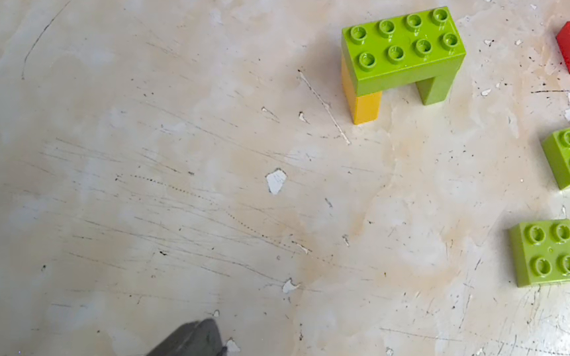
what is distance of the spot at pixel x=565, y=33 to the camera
267 millimeters

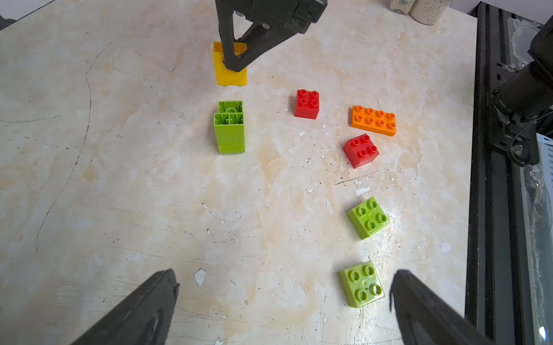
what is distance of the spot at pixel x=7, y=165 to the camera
263 millimeters

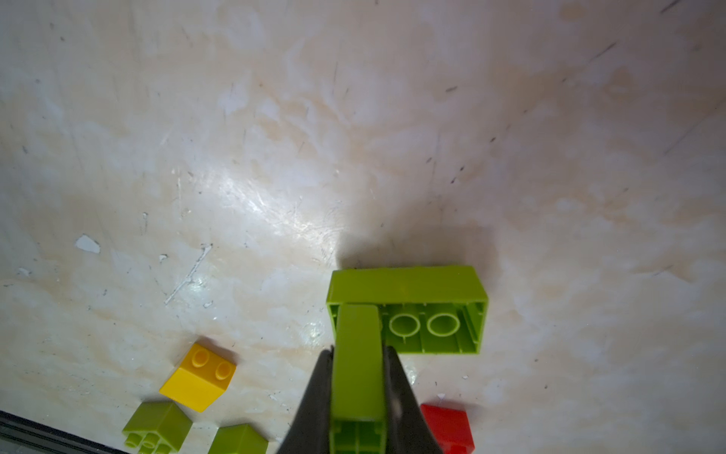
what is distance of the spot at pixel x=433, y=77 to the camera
86 millimeters

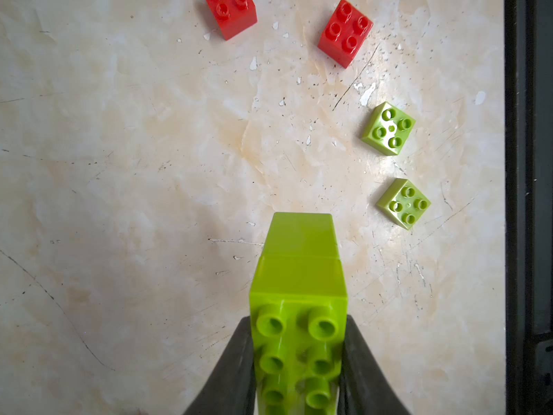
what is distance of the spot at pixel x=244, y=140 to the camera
210 millimeters

